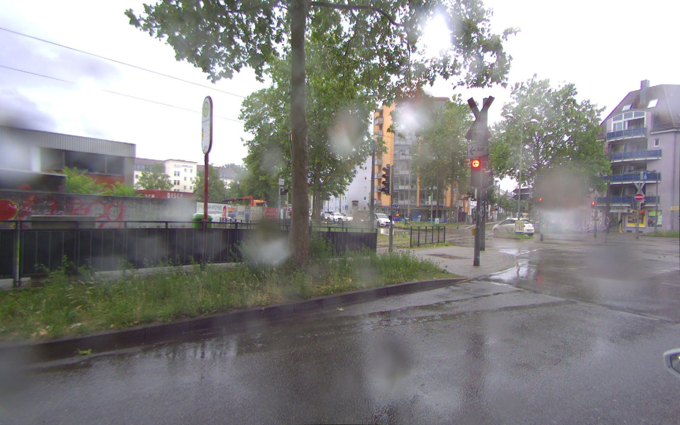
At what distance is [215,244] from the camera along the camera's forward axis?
753cm

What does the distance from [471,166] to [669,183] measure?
1846 inches

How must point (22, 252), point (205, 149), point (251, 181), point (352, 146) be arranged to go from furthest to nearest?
1. point (251, 181)
2. point (352, 146)
3. point (205, 149)
4. point (22, 252)

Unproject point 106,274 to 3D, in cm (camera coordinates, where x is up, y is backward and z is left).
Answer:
(-102, -624, 422)

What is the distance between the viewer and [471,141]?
1076 cm

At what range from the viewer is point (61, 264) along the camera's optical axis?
568 cm

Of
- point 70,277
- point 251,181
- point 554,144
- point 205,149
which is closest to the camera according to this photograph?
point 70,277

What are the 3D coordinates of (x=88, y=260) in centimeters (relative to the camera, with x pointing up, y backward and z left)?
(-74, -601, 439)

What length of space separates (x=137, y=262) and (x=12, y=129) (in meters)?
17.6

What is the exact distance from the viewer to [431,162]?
50578 mm

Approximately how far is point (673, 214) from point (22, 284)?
57.5 meters

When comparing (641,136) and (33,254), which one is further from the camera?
(641,136)

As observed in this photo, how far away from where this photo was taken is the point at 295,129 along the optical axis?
284 inches

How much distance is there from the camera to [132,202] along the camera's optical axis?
16.3 metres

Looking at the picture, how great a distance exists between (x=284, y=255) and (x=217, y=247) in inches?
70.1

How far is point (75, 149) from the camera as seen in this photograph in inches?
745

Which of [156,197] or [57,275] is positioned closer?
[57,275]

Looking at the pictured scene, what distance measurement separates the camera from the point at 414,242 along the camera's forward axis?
676 inches

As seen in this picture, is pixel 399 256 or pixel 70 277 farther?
pixel 399 256

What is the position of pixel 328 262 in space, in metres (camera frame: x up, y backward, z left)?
(-0.99, -7.61, 0.31)

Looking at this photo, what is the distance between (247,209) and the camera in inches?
1264

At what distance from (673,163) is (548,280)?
49026 mm

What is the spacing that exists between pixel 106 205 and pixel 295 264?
1366 centimetres
